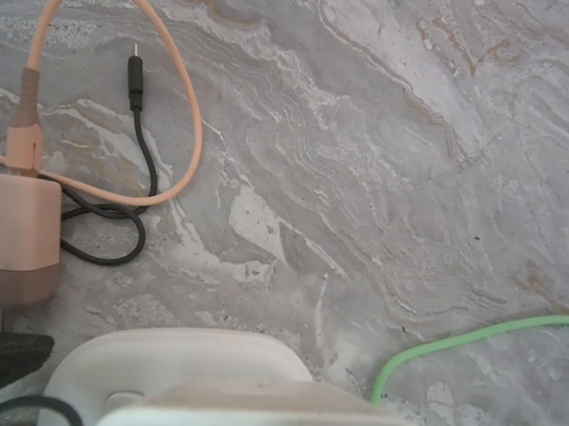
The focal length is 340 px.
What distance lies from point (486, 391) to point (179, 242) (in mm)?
151

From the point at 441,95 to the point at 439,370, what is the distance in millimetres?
128

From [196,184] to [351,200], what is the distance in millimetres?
75

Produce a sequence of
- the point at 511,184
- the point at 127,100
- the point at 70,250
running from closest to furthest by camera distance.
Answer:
the point at 70,250 → the point at 127,100 → the point at 511,184

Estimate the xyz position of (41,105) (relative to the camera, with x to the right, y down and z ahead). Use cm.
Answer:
(-11.8, -4.8, 15.6)

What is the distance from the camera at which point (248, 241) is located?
158 mm

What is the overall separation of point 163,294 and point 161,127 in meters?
0.075

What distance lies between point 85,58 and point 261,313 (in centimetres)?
14.6

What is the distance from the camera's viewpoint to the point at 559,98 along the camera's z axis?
0.669ft

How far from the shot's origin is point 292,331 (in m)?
0.151

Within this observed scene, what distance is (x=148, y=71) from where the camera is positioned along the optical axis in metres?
0.169

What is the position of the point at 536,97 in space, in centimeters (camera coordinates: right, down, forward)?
(13.1, -5.6, 20.2)

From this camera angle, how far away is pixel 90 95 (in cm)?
16.1

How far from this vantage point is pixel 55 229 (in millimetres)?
129

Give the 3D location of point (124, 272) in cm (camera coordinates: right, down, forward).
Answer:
(-7.2, 2.5, 14.4)

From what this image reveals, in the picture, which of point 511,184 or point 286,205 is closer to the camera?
point 286,205

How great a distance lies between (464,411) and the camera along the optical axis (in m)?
0.156

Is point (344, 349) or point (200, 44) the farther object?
point (200, 44)

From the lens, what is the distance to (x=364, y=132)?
0.593 feet

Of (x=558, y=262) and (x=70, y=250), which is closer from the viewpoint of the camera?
(x=70, y=250)

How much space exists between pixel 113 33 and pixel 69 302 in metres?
0.127

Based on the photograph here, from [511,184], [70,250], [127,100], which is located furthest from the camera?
[511,184]

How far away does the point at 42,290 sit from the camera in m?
0.120
